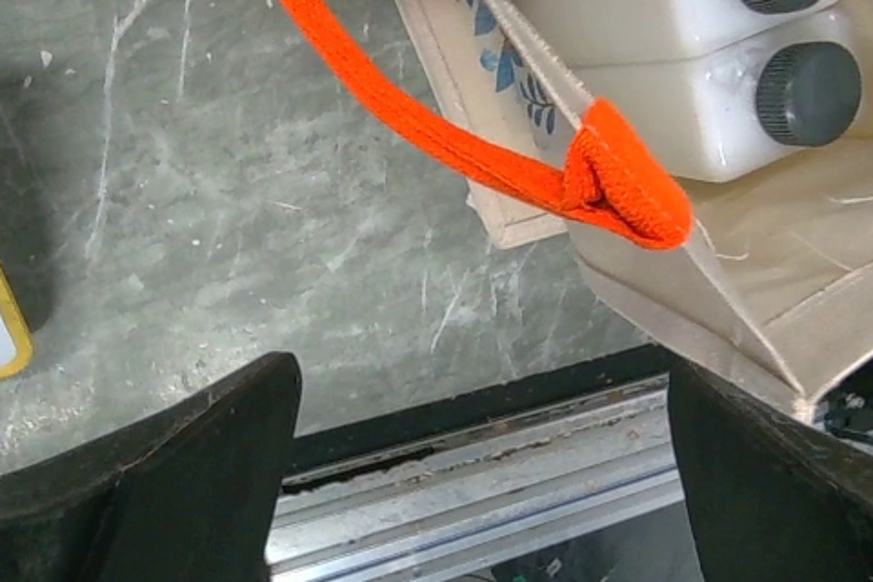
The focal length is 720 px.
Moving forward 40 millimeters along where it's aimed, does the hand stay short of the bag located at column 855, row 228? yes
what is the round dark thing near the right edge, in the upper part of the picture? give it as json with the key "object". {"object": "bottle cap"}
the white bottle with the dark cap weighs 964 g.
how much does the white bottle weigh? 964 g
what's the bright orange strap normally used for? it's for holding or carrying the thing it's attached to.
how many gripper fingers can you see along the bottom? two
